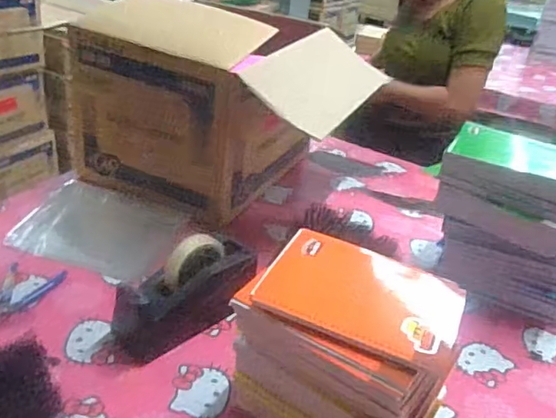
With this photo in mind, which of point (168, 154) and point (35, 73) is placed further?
point (35, 73)

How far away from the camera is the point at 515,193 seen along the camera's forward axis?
83.9 cm

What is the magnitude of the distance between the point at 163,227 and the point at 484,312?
24.00 inches

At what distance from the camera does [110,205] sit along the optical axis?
1.06 m

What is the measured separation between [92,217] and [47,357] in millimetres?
385

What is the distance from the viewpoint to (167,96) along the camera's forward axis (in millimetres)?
967

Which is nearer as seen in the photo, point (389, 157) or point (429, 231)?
point (429, 231)

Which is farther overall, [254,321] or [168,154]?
[168,154]

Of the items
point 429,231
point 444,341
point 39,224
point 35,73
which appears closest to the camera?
point 444,341

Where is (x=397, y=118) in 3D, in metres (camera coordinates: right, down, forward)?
(0.320, -0.242, 1.466)

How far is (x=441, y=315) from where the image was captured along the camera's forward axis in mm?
577

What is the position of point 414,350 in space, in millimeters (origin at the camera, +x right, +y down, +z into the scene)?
(131, 136, 525)

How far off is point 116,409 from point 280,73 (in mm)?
594

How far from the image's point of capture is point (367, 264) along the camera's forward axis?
64.6cm

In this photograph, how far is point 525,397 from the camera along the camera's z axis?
0.75 metres

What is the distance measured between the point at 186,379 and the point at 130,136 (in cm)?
51.1

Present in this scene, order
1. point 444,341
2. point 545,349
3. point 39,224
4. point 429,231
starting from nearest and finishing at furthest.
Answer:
point 444,341 → point 545,349 → point 39,224 → point 429,231

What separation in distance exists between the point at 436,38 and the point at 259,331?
1.09m

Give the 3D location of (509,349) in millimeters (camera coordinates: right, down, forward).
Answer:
(353, 214, 833)

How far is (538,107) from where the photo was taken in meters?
2.11

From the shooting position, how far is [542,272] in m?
0.87

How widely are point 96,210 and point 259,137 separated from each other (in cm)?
34.2

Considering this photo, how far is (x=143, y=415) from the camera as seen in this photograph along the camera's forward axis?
65.4 cm
